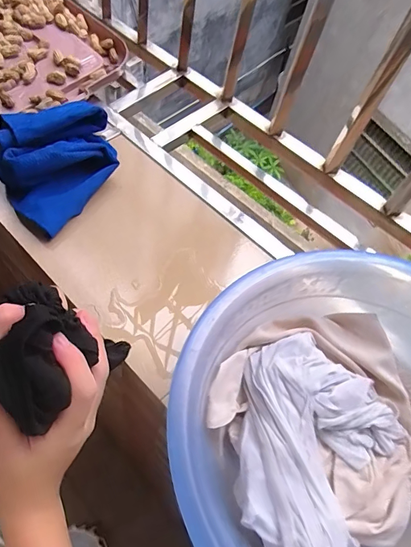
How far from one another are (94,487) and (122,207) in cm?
85.2

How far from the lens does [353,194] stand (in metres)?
0.66

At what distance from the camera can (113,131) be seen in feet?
2.10

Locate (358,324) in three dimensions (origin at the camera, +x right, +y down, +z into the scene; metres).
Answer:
(0.155, 0.056, 0.464)

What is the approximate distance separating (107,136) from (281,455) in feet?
1.67

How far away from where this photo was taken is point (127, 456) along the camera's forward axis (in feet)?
3.99

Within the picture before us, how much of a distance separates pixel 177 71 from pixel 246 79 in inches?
5.88

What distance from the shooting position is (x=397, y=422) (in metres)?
0.43

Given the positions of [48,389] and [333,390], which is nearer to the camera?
[48,389]

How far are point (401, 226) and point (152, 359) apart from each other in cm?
41.1

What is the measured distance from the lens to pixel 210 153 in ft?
2.30

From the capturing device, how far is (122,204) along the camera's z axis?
1.03m

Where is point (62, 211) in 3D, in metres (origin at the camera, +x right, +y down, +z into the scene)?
(-0.193, -0.082, 0.522)

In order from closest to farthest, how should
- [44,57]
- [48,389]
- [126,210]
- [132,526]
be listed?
[48,389] → [44,57] → [126,210] → [132,526]

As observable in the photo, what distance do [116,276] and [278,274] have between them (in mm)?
804

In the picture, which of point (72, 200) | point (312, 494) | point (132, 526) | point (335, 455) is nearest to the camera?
point (312, 494)

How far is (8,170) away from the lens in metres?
0.50

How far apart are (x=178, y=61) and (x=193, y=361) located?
60.5 centimetres

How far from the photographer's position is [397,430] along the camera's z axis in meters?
0.43

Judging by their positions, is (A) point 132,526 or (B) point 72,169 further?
(A) point 132,526

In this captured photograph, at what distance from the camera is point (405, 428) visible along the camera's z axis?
437 millimetres

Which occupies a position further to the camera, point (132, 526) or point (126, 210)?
point (132, 526)

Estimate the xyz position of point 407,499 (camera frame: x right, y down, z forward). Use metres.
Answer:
(0.178, 0.208, 0.401)
